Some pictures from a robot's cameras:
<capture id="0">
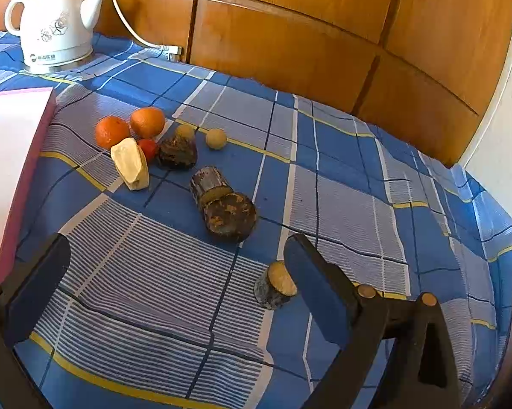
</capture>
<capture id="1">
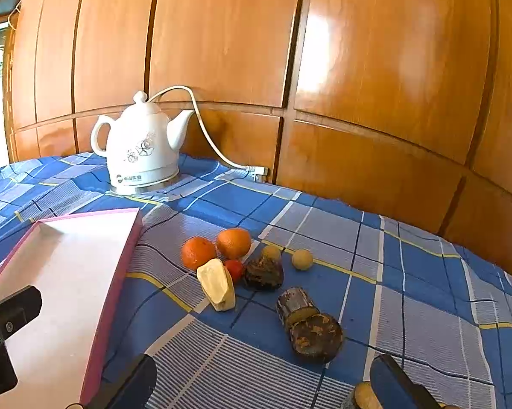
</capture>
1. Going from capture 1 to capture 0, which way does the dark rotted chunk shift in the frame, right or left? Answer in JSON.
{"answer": "left"}
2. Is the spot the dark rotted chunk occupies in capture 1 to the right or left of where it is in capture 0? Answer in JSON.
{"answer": "right"}
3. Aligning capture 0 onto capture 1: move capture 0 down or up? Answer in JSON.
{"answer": "down"}
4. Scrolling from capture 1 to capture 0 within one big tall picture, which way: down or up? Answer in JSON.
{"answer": "down"}
